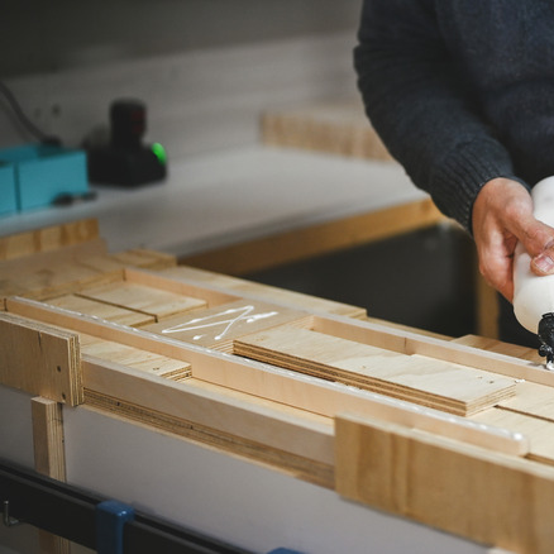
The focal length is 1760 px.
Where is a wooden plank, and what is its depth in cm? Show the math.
Location: (281, 382)
Edges: (8, 306), (528, 447)
Size in pixels = sqrt((528 - 8)^2 + (447 - 306)^2) = 539 px
Actual size ≈ 52.5 cm
Depth = focal length * actual size / size in pixels = 1760 * 52.5 / 539 = 171.4 cm
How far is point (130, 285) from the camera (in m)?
2.078
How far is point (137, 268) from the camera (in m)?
2.104
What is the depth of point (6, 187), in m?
2.728
